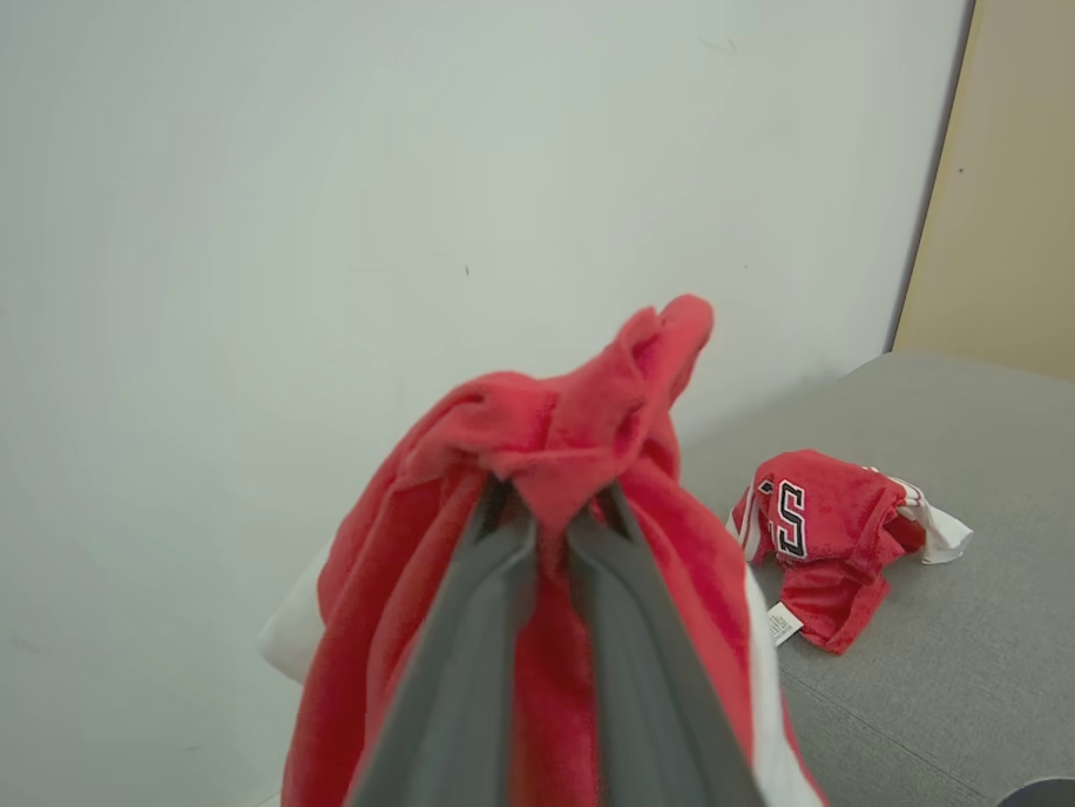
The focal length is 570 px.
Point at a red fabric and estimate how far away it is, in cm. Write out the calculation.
Pixel: (820, 503)
Endpoints: (781, 589), (867, 469)
Apparent size = √((867 - 781)² + (589 - 469)²) = 148 px
Actual size ≈ 12.8 cm
Depth = focal length · actual size / apparent size = 570 · 12.8 / 148 = 49.3 cm
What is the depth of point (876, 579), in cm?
48.6
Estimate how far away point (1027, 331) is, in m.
1.24
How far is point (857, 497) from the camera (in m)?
0.48
